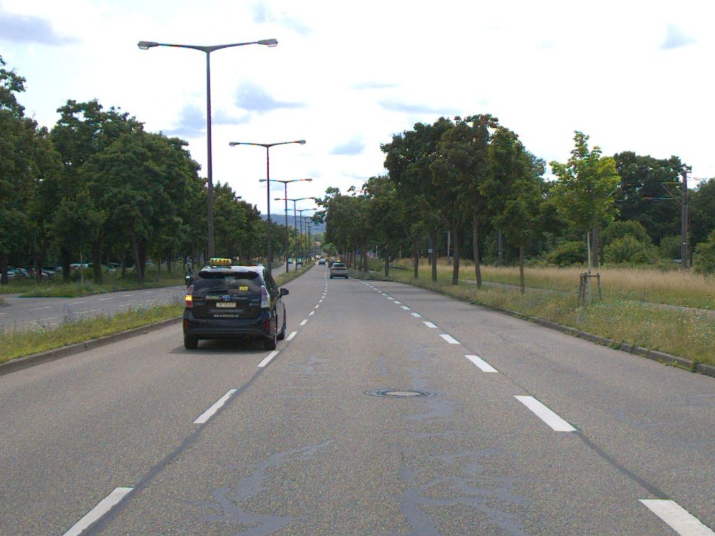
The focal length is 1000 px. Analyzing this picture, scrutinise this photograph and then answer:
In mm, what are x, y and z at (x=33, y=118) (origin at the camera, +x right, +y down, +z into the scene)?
(-15776, -6938, 49473)

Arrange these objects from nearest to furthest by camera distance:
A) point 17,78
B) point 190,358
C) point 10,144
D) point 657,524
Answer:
point 657,524
point 190,358
point 10,144
point 17,78

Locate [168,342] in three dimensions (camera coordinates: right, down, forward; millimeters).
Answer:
(-3966, 1493, 21200)

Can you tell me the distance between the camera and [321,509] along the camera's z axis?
6.56 m

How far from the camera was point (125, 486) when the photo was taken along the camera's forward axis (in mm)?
7307

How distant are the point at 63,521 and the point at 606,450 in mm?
4780

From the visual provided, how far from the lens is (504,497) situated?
6.89 metres

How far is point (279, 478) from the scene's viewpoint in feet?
24.4

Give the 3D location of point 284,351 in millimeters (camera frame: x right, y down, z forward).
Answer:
(-1359, 1493, 18813)

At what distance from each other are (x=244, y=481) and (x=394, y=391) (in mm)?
5815

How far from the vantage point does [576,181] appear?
3123 centimetres

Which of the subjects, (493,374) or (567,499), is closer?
(567,499)

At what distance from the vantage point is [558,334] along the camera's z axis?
2460 centimetres

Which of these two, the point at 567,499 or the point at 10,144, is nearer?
the point at 567,499

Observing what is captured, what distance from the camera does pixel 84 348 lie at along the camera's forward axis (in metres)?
18.5

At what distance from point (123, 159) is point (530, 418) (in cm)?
7068

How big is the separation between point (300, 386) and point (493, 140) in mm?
40716

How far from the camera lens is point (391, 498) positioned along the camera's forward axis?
6.90 meters

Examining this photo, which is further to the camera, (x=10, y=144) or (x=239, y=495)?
(x=10, y=144)

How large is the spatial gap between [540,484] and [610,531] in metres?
1.35

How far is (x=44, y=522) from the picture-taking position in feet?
20.4

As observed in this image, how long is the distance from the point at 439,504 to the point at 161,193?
73.1 m

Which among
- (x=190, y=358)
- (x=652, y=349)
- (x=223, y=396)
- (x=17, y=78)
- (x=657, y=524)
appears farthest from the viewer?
(x=17, y=78)
